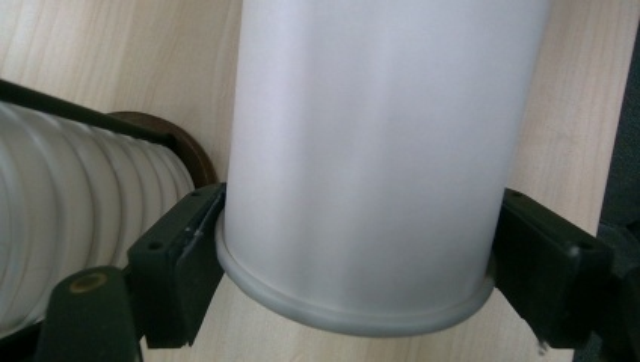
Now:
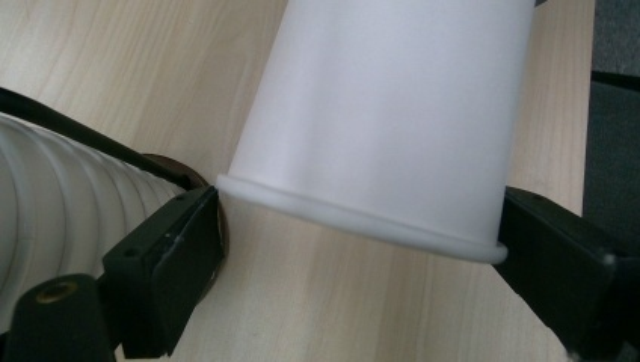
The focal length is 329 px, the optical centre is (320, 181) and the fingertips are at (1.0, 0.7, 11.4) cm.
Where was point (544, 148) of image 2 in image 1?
[573, 96]
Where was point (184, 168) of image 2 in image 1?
[170, 126]
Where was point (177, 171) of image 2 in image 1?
[161, 130]
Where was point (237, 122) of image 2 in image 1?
[224, 73]
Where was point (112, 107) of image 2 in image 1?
[88, 59]
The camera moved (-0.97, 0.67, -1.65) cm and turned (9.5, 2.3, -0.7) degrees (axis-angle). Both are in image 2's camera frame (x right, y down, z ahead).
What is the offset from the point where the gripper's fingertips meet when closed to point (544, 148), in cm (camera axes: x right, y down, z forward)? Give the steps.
In image 1: (573, 96)
Lens distortion: small
Corrected for the turn = (573, 96) rotated by (-9.5, -2.3, 0.7) degrees = (547, 157)
Parallax in y = 157 - 148 = 9 px, too small to triangulate
Depth by eye ~ 21.0 cm
Right of the camera = (x - centre x) * depth / focal length = (544 - 320) * 21.0 / 329 = 14.3 cm
Down from the camera = (y - centre y) * depth / focal length = (148 - 181) * 21.0 / 329 = -2.1 cm
From the fingertips = (right, down, depth) - fingertips = (14.3, -2.1, 21.0) - (1.0, 0.7, 11.4) = (13.3, -2.8, 9.6) cm
Would closing now pinch that exact spot? no
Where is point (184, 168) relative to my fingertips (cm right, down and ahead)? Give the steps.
In image 1: (170, 126)
Lens distortion: small
Corrected for the turn = (170, 126) rotated by (-9.5, -2.3, 0.7) degrees = (156, 179)
Parallax in x = 156 - 184 = -28 px
Pixels from centre = 156 - 320 = -164 px
Depth = (focal length * move right - pixels from centre * move ahead) / parallax = (329 * (-0.97) - (-164) * (-1.65)) / (-28) = (-319.13 - 270.6) / (-28) = -589.73 / (-28) = 21.1 cm
Right of the camera = (x - centre x) * depth / focal length = (184 - 320) * 21.1 / 329 = -8.7 cm
Down from the camera = (y - centre y) * depth / focal length = (168 - 181) * 21.1 / 329 = -0.8 cm
From the fingertips = (right, down, depth) - fingertips = (-8.7, -0.8, 21.1) - (1.0, 0.7, 11.4) = (-9.7, -1.5, 9.7) cm
Would closing now pinch that exact spot? no
